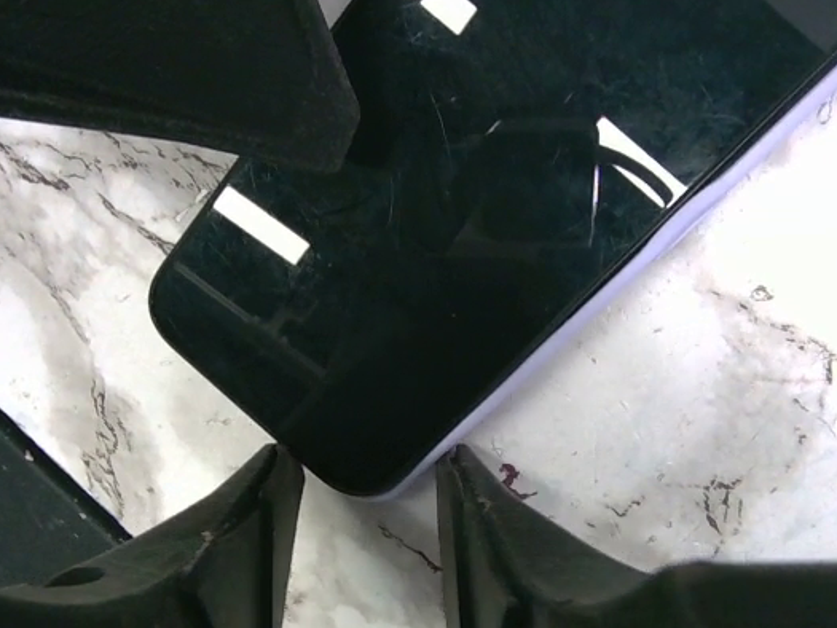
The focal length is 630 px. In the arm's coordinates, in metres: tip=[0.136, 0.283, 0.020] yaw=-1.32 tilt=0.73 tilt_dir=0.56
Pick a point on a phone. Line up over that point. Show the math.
Phone: pixel (546, 136)
Going straight down, the gripper lands at: (372, 461)
Gap right in the image ≈ 0.038 m
Gap up in the image ≈ 0.070 m
Image right, in the arm's axes = (cos(yaw), sin(yaw)) = (cos(-1.32), sin(-1.32)) = (0.248, -0.969)
Image up, in the arm's axes = (-sin(yaw), cos(yaw)) = (0.969, 0.248)
Move = gap right · image right + gap up · image up = 0.038 · (0.248, -0.969) + 0.070 · (0.969, 0.248) = (0.077, -0.019) m
Target = tip + move = (0.136, 0.283) + (0.077, -0.019) = (0.213, 0.264) m
Distance to move = √(0.077² + (-0.019)²) = 0.079 m
Lined up to begin with (within 0.02 m)? 0.079 ≥ 0.02, so no
